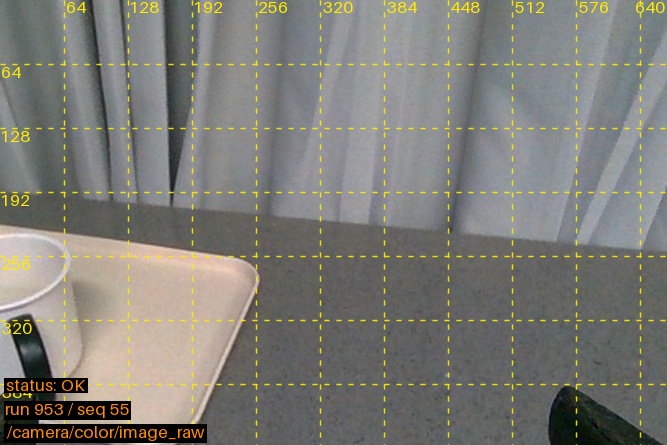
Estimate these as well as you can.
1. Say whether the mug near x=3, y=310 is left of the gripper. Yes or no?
Yes
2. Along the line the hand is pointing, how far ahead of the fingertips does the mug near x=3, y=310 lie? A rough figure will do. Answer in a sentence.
To be level with the mug near x=3, y=310, the gripper must still advance 243 millimetres.
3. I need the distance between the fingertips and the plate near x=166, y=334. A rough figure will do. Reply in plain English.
Straight-line range from the fingertips to the plate near x=166, y=334: 404 millimetres.
